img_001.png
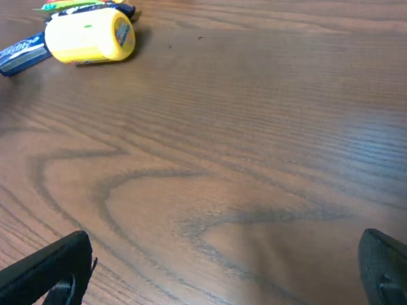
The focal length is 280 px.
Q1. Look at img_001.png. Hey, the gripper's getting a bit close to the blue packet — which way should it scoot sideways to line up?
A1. Left

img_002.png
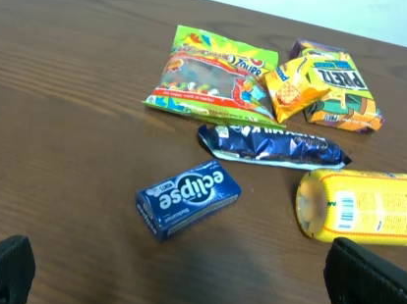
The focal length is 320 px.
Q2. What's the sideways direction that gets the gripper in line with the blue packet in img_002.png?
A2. Right

